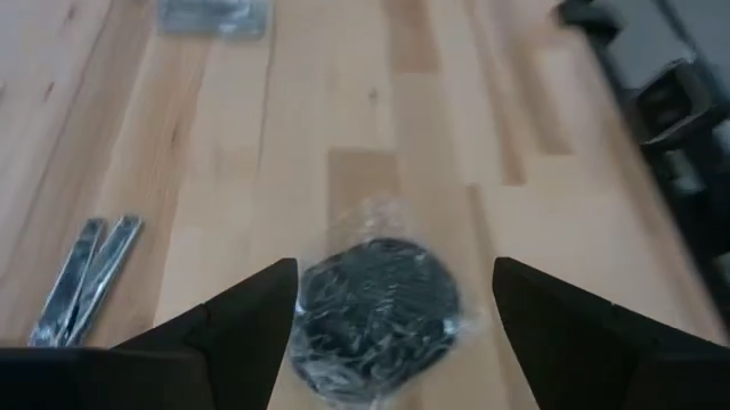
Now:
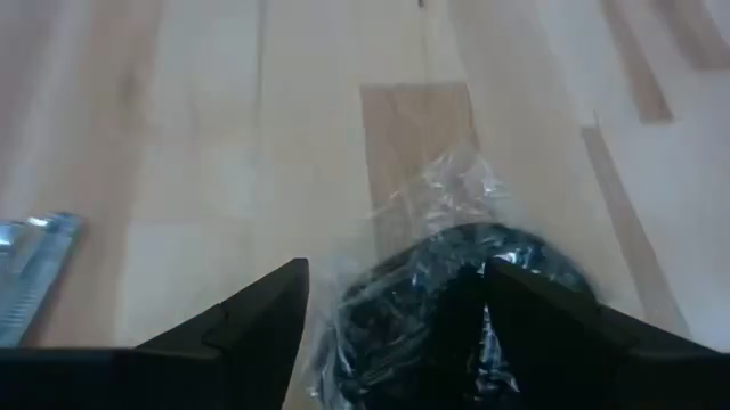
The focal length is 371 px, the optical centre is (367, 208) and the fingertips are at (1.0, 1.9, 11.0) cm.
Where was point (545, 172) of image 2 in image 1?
[437, 211]
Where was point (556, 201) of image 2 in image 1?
[441, 229]
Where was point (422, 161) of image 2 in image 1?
[361, 197]
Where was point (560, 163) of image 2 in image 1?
[448, 206]
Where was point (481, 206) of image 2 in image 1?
[393, 228]
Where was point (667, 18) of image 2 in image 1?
[532, 118]
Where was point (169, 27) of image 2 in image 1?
[205, 98]
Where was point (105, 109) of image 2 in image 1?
[160, 151]
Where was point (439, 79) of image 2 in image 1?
[380, 147]
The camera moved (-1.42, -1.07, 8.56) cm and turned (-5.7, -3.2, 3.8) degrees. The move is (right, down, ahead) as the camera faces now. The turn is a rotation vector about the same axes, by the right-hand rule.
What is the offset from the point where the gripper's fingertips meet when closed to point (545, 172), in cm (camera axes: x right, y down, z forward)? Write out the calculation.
Match in image 1: (437, 211)
Lens distortion: small
Corrected for the turn = (437, 211) rotated by (5.7, 3.2, -3.8) degrees = (458, 168)
Disparity in x = 458 - 545 = -87 px
Pixels from centre = 458 - 367 = 91 px
Depth = (focal length × move right - pixels from centre × move ahead) / disparity = (371 × (-1.42) - 91 × 8.56) / (-87) = (-526.82 - 778.96) / (-87) = -1305.78 / (-87) = 15.0 cm
Right of the camera = (x - centre x) × depth / focal length = (545 - 367) × 15.0 / 371 = 7.2 cm
Down from the camera = (y - centre y) × depth / focal length = (172 - 208) × 15.0 / 371 = -1.5 cm
From the fingertips = (right, down, depth) - fingertips = (7.2, -1.5, 15.0) - (1.0, 1.9, 11.0) = (6.2, -3.4, 4.0) cm
Between the fingers? no
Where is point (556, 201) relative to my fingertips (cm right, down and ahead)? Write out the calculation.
Match in image 1: (441, 229)
Lens distortion: small
Corrected for the turn = (441, 229) rotated by (5.7, 3.2, -3.8) degrees = (463, 186)
Disparity in x = 463 - 556 = -93 px
Pixels from centre = 463 - 367 = 96 px
Depth = (focal length × move right - pixels from centre × move ahead) / disparity = (371 × (-1.42) - 96 × 8.56) / (-93) = (-526.82 - 821.76) / (-93) = -1348.58 / (-93) = 14.5 cm
Right of the camera = (x - centre x) × depth / focal length = (556 - 367) × 14.5 / 371 = 7.4 cm
Down from the camera = (y - centre y) × depth / focal length = (201 - 208) × 14.5 / 371 = -0.3 cm
From the fingertips = (right, down, depth) - fingertips = (7.4, -0.3, 14.5) - (1.0, 1.9, 11.0) = (6.4, -2.2, 3.5) cm
Between the fingers? no
